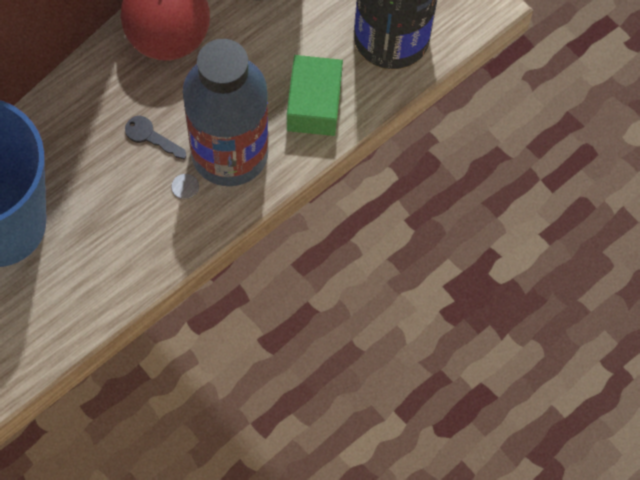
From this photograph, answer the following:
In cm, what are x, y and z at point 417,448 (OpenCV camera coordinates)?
(12.1, 25.9, 171.7)

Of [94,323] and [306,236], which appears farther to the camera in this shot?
[306,236]

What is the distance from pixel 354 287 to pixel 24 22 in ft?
3.19

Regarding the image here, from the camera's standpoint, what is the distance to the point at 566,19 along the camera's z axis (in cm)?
196.7

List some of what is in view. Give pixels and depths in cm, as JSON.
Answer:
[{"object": "block", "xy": [314, 95], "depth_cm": 91.4}, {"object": "coin", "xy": [185, 186], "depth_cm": 91.0}]

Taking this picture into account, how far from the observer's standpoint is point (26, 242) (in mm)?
865

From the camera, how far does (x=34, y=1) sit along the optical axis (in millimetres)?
868

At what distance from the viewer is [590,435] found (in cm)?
172.9

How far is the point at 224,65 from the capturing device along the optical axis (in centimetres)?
81.3

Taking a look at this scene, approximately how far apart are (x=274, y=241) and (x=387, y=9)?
37.77 inches

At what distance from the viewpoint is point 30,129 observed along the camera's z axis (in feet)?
2.71

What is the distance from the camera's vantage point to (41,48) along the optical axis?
91.3cm

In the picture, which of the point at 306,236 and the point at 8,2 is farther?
the point at 306,236

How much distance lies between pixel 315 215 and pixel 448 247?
0.18 metres

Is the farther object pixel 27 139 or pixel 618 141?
pixel 618 141

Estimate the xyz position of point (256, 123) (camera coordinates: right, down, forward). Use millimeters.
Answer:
(-39, -72, 851)

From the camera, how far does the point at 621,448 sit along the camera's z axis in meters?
1.72

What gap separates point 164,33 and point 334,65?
11.5 centimetres
